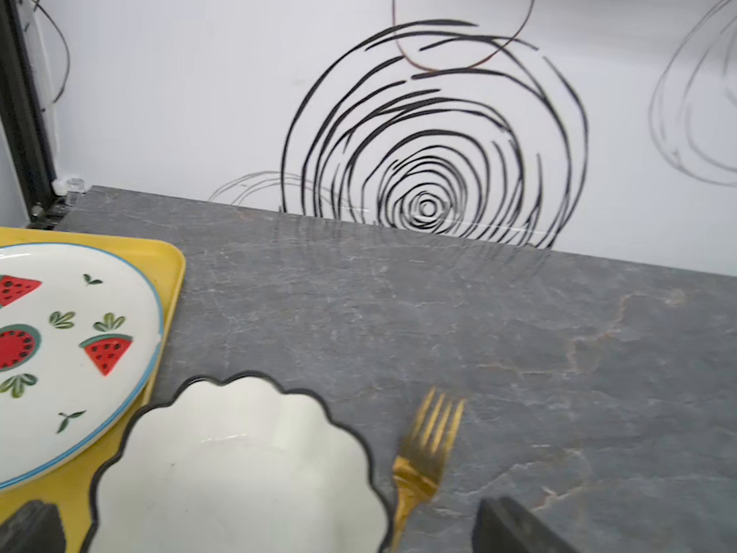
### Identify the one closer to the camera: point 719,265 or point 506,384.
[A] point 506,384
[B] point 719,265
A

### What's the depth to point 714,184?
[A] 54 centimeters
[B] 33 centimeters
[C] 20 centimeters
[D] 12 centimeters
A

### Point 707,58 — depth?
[A] 47 centimeters
[B] 26 centimeters
A

### I need to know which is nearer the camera, point 686,208 or point 462,314.
[A] point 462,314
[B] point 686,208
A

### How far away does point 375,528 sit from the point where this was shot?
[A] 10 centimeters
[B] 5 centimeters
[C] 22 centimeters
C

